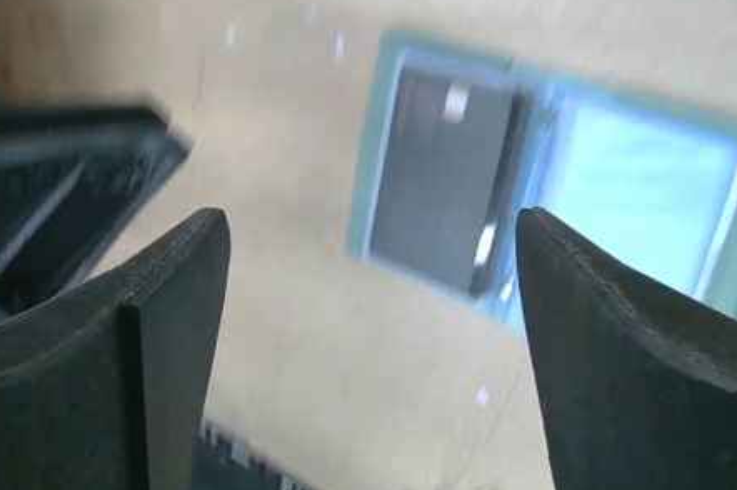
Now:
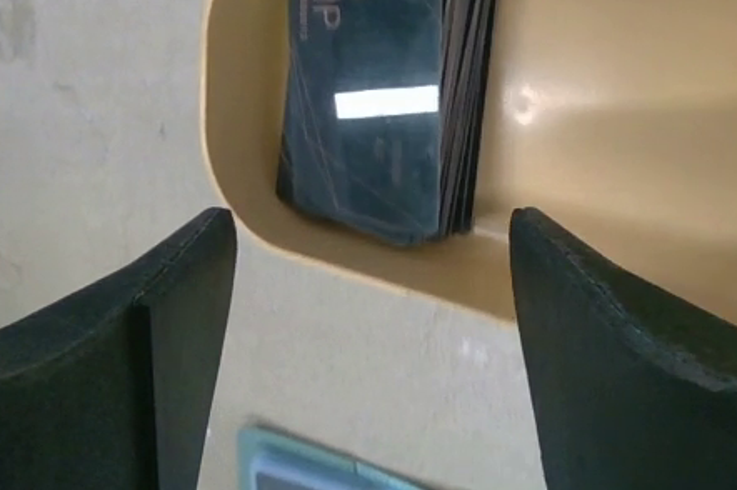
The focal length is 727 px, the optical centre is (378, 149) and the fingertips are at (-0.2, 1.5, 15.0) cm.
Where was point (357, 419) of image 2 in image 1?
[519, 16]
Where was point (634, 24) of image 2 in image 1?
out of view
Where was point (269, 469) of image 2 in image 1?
[416, 62]
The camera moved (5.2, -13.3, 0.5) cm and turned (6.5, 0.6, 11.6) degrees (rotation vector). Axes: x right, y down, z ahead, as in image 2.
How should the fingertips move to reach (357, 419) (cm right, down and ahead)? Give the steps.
Match in image 1: (519, 16)
Lens distortion: small
With the camera's turn undone = (519, 16) rotated by (-6.5, -0.6, -11.6) degrees = (488, 75)
Shift in y = 75 - 419 = -344 px
Pixels from centre = 75 - 149 = -74 px
Depth = (focal length * move down - pixels from centre * move ahead) / shift = (727 * (-13.3) - (-74) * 0.5) / (-344) = (-9669.1 - (-37)) / (-344) = -9632.1 / (-344) = 28.0 cm
Right of the camera = (x - centre x) * depth / focal length = (357 - 378) * 28.0 / 727 = -0.8 cm
Down from the camera = (y - centre y) * depth / focal length = (419 - 149) * 28.0 / 727 = 10.4 cm
From the fingertips = (right, down, depth) - fingertips = (-0.8, 10.4, 28.0) - (-0.2, 1.5, 15.0) = (-0.6, 8.9, 13.0) cm
Would closing now pinch that exact spot? no
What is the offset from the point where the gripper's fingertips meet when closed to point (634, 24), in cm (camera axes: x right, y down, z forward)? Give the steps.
Match in image 1: out of view, so can't triangulate
Depth by eye ~ 19.3 cm
Right of the camera = (x - centre x) * depth / focal length = (634 - 378) * 19.3 / 727 = 6.8 cm
Down from the camera = (y - centre y) * depth / focal length = (24 - 149) * 19.3 / 727 = -3.3 cm
From the fingertips = (right, down, depth) - fingertips = (6.8, -3.3, 19.3) - (-0.2, 1.5, 15.0) = (7.0, -4.8, 4.3) cm
Would closing now pinch that exact spot? no
